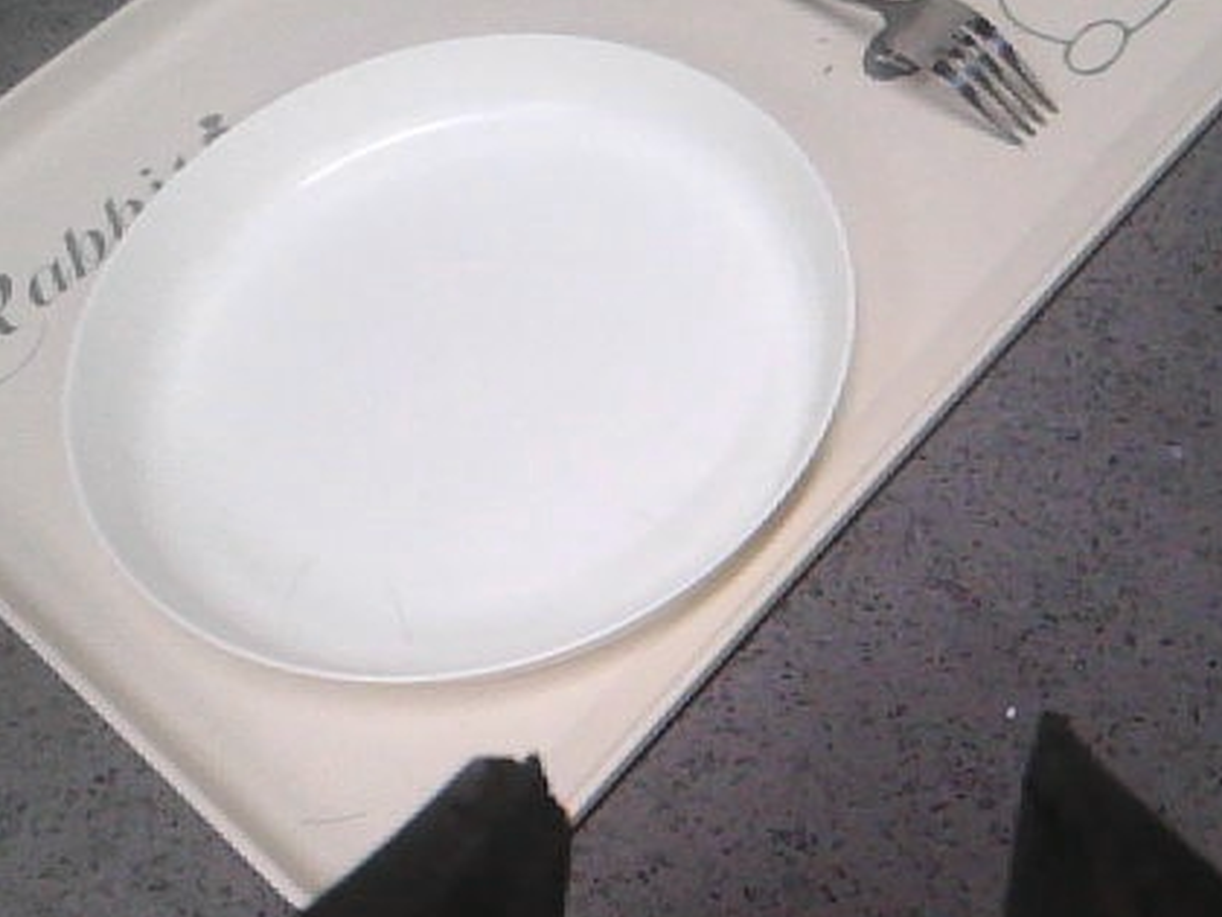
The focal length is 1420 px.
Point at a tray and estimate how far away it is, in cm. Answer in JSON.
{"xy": [1144, 16], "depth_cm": 38.9}
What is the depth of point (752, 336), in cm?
34.4
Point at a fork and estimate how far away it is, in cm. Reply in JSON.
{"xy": [938, 33], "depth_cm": 38.2}
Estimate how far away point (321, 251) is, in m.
0.37
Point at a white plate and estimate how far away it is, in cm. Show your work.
Location: (446, 374)
Opposite edges: (72, 456), (848, 261)
Size in the image = √((848 − 72)² + (456 − 261)²) = 800 px
True size ≈ 18.3 cm
Depth = focal length × true size / size in the image = 1420 × 18.3 / 800 = 32.5 cm
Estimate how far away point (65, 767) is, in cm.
30.9
